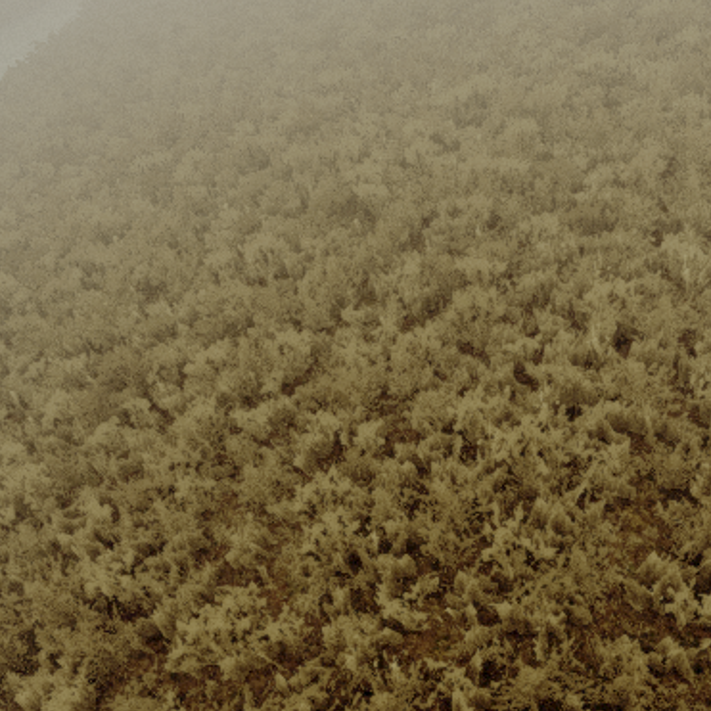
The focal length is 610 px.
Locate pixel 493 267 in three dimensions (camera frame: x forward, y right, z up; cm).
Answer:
(823, 181, 112)

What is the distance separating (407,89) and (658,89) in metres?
5.09

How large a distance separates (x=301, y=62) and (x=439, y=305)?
11215mm

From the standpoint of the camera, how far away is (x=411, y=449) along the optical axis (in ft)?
20.0

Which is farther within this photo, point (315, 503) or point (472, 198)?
point (472, 198)

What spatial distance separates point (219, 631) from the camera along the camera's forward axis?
4990 millimetres

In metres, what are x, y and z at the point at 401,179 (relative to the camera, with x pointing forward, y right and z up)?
(10.44, 0.75, 2.87)

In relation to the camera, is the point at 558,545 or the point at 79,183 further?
the point at 79,183

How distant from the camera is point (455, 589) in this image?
5080 millimetres

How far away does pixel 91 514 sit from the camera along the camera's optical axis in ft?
22.1

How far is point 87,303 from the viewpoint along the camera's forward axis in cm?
993

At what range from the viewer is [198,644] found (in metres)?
5.06

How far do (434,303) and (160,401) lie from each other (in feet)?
12.3

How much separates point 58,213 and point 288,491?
32.6 ft

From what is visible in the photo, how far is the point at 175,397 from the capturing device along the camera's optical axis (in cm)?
766

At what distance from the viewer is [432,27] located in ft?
52.4

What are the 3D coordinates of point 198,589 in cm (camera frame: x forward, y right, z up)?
(547, -145, -217)

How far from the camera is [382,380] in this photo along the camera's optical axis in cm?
704

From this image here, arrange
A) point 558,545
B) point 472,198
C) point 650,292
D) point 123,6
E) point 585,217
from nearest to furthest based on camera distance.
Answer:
point 558,545 → point 650,292 → point 585,217 → point 472,198 → point 123,6

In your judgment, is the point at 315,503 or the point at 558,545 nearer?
the point at 558,545

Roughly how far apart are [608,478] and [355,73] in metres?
12.2

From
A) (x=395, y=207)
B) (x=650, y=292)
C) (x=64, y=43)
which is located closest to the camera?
(x=650, y=292)

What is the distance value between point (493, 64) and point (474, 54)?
693 millimetres
